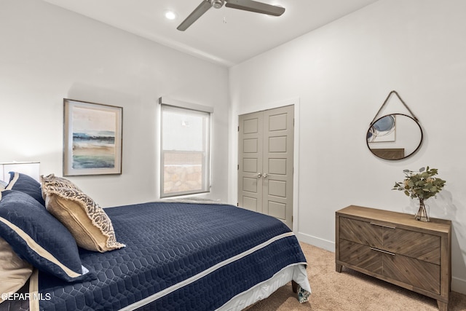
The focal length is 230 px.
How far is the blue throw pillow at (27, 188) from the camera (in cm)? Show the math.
Edges: (6, 186), (44, 203)
Actual size ≈ 28.9 cm
Size in the image = √((44 - 6)² + (203 - 186)²) = 42 px
Distance = focal length · actual size / size in the image = 230 · 28.9 / 42 = 158.3 cm
